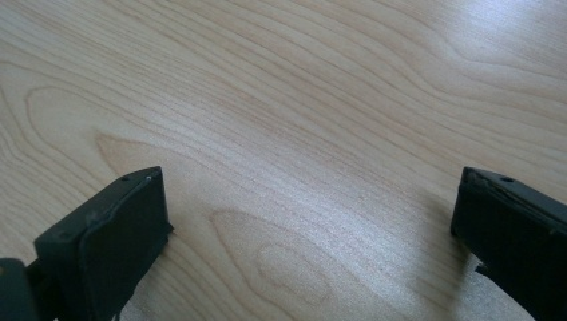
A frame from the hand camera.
What's the camera depth reading for the point at (38, 131) (meters)?
around 0.114 meters

Give an estimate of the distance between the point at (42, 154) and the point at (372, 214). I need it in meters.
around 0.124 meters

Give me the difference in range between the point at (507, 84) and the point at (372, 214), the first being farther. I need it in meters.
around 0.025 meters

How far away does the point at (510, 138) sit from the point where this was shot (meters)?
around 0.112 meters

